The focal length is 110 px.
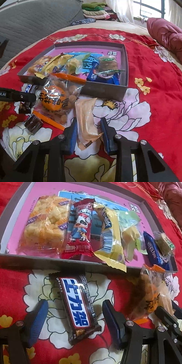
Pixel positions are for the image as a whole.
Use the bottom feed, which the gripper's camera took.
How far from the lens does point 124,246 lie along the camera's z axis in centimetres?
16.1

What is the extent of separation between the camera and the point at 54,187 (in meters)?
0.170

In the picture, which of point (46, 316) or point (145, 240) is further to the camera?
point (145, 240)

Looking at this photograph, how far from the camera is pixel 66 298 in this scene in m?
0.105

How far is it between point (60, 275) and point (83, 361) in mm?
105

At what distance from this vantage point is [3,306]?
0.277 feet

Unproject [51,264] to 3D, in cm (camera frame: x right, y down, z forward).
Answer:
(-3.9, -0.8, 10.2)

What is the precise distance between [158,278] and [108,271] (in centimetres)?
8.5

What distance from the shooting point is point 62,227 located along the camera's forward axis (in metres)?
0.108

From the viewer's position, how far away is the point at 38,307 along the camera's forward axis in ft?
0.295

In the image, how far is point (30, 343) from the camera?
0.057 metres

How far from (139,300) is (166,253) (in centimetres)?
11.2

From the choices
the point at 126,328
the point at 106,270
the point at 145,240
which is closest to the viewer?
the point at 126,328

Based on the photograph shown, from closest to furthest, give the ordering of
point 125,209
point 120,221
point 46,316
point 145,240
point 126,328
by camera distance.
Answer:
point 126,328 < point 46,316 < point 120,221 < point 145,240 < point 125,209

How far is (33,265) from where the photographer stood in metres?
0.099

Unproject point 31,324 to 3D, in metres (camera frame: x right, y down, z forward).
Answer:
(-0.044, 0.039, 0.069)

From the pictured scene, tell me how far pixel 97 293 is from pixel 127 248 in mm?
83

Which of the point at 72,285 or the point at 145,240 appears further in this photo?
the point at 145,240

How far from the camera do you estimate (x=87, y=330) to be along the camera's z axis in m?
0.109

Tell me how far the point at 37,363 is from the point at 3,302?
7.5 centimetres

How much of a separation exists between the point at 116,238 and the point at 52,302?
98 millimetres

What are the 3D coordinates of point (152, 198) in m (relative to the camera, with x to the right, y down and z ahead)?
(0.290, -0.331, 0.360)

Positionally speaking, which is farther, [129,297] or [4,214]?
[129,297]
